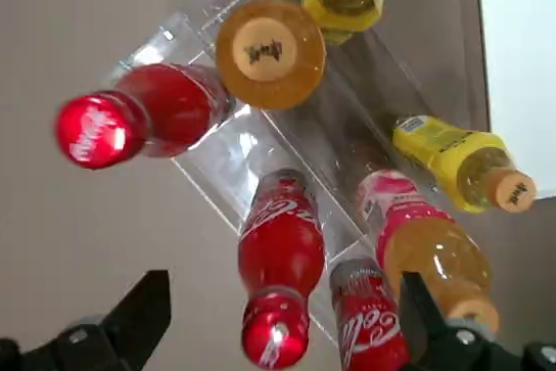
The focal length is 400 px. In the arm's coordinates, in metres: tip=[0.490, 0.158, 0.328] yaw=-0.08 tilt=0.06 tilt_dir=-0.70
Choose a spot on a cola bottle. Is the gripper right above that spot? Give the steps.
Cola bottle: pixel (280, 245)
Going straight down, the gripper lands at: (290, 215)
Gap right in the image ≈ -0.005 m
Gap up in the image ≈ -0.008 m
Image right, in the arm's axes = (cos(yaw), sin(yaw)) = (cos(-0.08), sin(-0.08)) = (0.997, -0.080)
Image up, in the arm's axes = (-sin(yaw), cos(yaw)) = (0.080, 0.997)
Move = gap right * image right + gap up * image up = -0.005 * (0.997, -0.080) + (-0.008) * (0.080, 0.997) = (-0.006, -0.008) m
Goal = tip + move = (0.490, 0.158) + (-0.006, -0.008) = (0.484, 0.150) m
Distance to move = sqrt((-0.006)^2 + (-0.008)^2) = 0.010 m
Lined up (within 0.02 m)? 0.010 < 0.02, so yes
